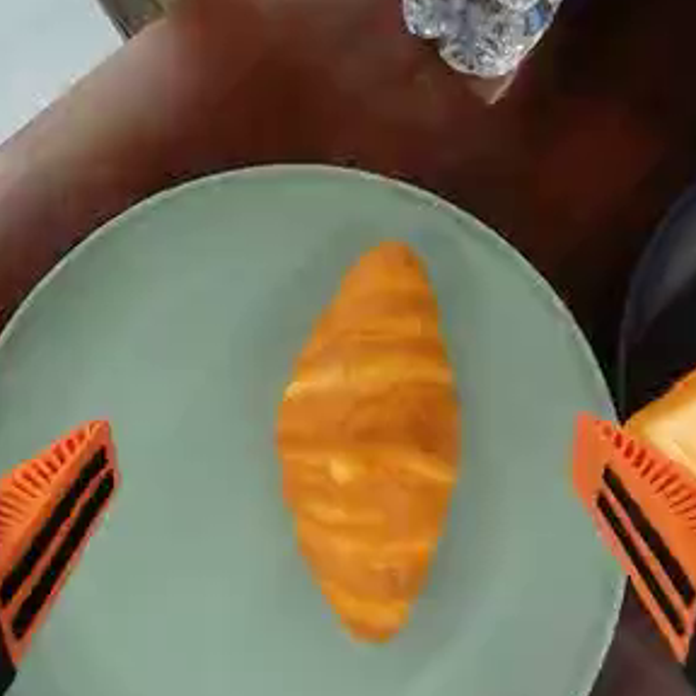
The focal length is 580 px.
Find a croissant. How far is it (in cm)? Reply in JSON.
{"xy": [366, 409], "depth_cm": 19.8}
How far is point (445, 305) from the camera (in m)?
0.245
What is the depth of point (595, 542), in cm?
21.7
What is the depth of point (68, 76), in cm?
107.9
